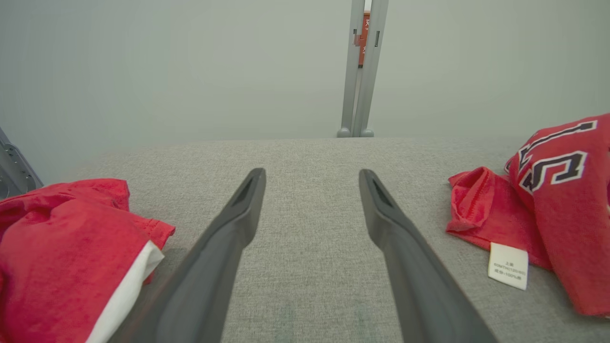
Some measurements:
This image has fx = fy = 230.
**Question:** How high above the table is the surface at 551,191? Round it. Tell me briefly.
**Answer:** It's 0.06 metres up.

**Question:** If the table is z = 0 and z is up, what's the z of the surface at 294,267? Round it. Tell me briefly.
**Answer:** Its height is 0.00 metres.

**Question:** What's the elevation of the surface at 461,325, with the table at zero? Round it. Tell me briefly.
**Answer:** Its height is 0.11 metres.

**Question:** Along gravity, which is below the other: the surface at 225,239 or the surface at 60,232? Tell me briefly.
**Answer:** The surface at 60,232 is lower.

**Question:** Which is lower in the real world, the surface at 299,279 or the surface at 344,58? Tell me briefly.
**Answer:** It's the surface at 299,279.

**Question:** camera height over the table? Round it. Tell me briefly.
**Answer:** It's 0.17 metres up.

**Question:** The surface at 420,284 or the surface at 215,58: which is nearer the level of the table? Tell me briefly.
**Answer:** The surface at 215,58 is lower.

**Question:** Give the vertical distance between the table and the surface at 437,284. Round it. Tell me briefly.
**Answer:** It's 0.11 metres up.

